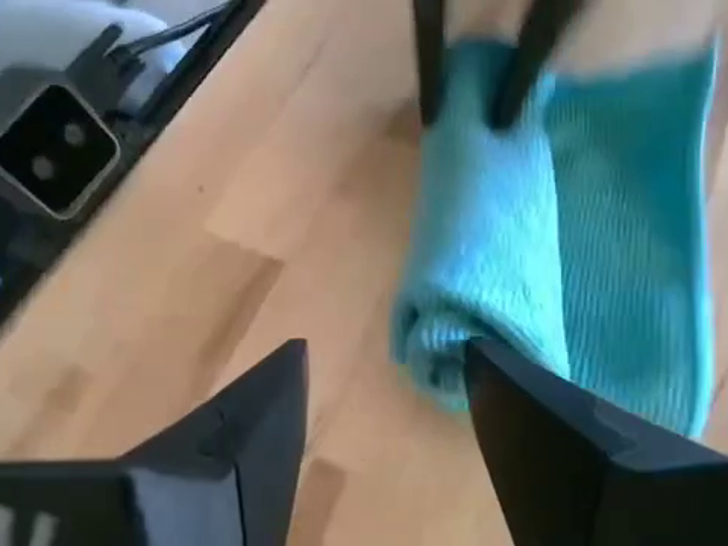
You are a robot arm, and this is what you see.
Horizontally, the teal towel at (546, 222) is offset from the gripper to the right.
Looking down the gripper's axis, the fingertips are behind the teal towel by 4.7 centimetres.
The TCP, moving up or down in the tool frame to center on the teal towel, needs to go 1.9 centimetres up.
